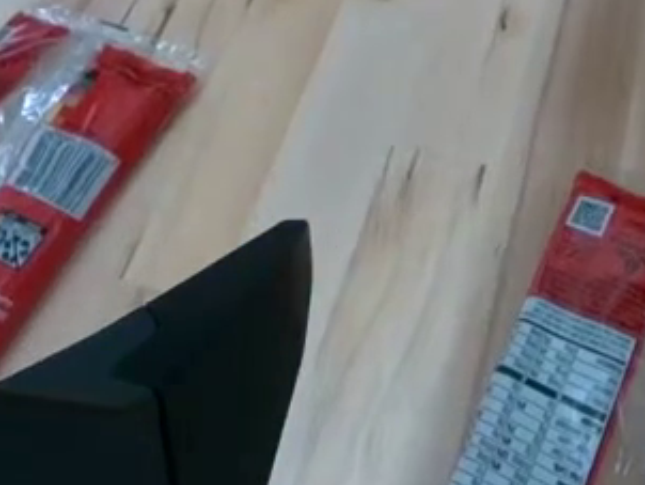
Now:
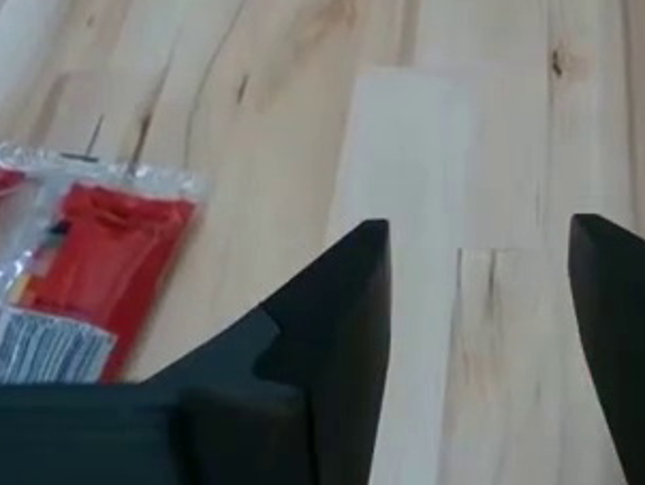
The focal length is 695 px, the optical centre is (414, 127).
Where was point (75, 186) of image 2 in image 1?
[107, 47]
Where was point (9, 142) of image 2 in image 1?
[60, 4]
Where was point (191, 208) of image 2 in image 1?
[193, 79]
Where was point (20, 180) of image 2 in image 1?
[65, 34]
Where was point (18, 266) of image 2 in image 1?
[54, 96]
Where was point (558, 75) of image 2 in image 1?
[502, 30]
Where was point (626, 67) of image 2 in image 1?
[557, 32]
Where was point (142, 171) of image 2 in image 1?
[160, 45]
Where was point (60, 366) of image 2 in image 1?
[73, 176]
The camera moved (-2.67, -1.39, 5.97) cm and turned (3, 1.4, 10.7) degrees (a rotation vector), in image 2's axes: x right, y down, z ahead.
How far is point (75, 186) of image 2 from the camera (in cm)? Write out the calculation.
Match in image 1: (107, 47)
Lens distortion: small
With the camera's turn undone = (107, 47) rotated by (-3, -1.4, -10.7) degrees = (81, 143)
Disparity in y = 143 - 186 = -43 px
Pixels from centre = 143 - 127 = 16 px
Depth = (focal length * move down - pixels from centre * move ahead) / disparity = (695 * (-1.39) - 16 * 5.97) / (-43) = (-966.05 - 95.52) / (-43) = -1061.57 / (-43) = 24.7 cm
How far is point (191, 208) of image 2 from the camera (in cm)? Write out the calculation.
Match in image 1: (193, 79)
Lens distortion: small
With the camera's turn undone = (193, 79) rotated by (-3, -1.4, -10.7) degrees = (173, 159)
Disparity in y = 159 - 208 = -49 px
Pixels from centre = 159 - 127 = 32 px
Depth = (focal length * move down - pixels from centre * move ahead) / disparity = (695 * (-1.39) - 32 * 5.97) / (-49) = (-966.05 - 191.04) / (-49) = -1157.09 / (-49) = 23.6 cm
